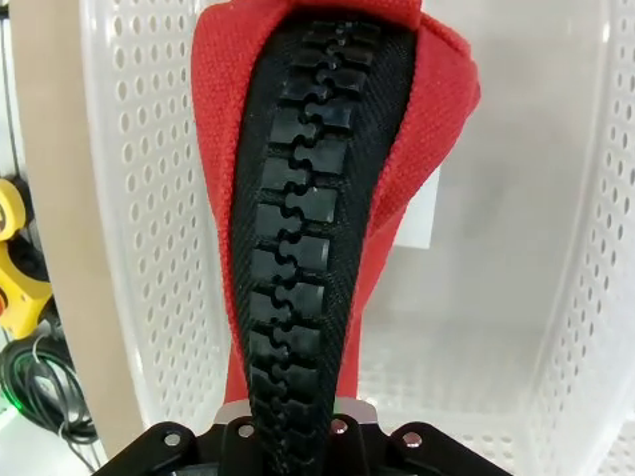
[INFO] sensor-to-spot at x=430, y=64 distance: 0.08 m
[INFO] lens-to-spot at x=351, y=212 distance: 0.07 m
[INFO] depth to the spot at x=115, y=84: 0.16 m
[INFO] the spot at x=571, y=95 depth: 0.19 m
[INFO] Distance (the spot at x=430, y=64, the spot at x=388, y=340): 0.19 m
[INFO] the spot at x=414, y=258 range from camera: 0.23 m
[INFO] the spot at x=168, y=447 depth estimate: 0.10 m
